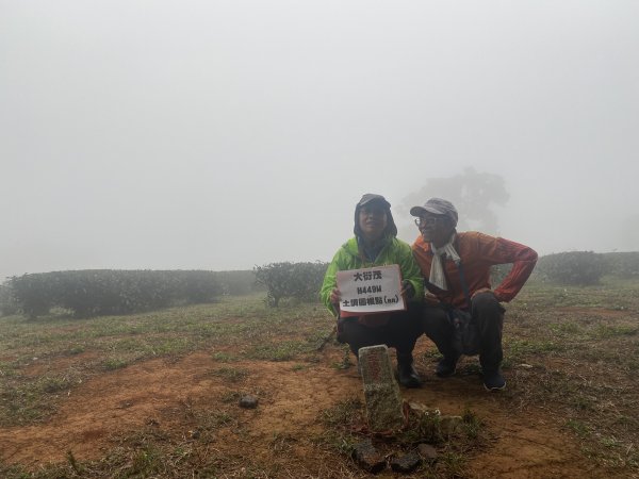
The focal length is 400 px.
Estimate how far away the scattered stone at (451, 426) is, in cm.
260.2
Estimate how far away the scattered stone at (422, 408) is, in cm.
285.7
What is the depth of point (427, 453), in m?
2.354
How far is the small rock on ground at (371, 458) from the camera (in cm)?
233.8
